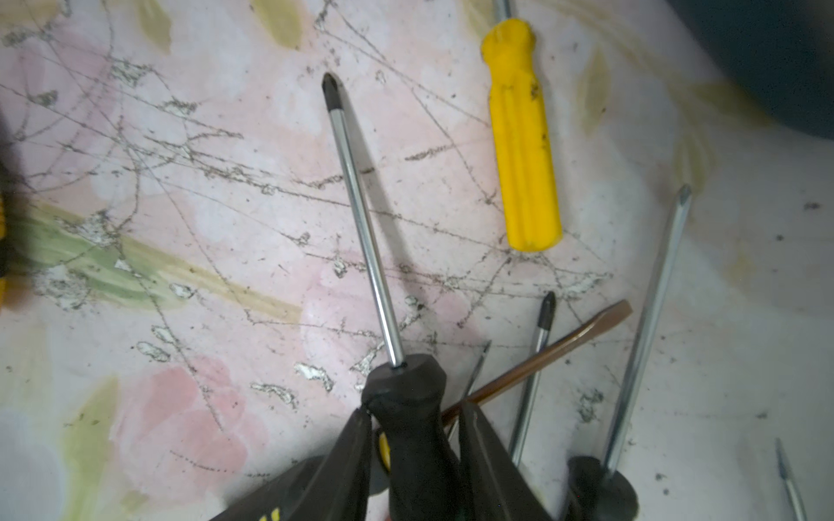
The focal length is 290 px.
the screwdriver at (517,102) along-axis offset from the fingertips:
4 centimeters.
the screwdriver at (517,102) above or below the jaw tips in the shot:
Above.
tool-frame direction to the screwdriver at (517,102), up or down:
Up.
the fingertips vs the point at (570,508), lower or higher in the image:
Higher.
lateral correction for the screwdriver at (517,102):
Right.
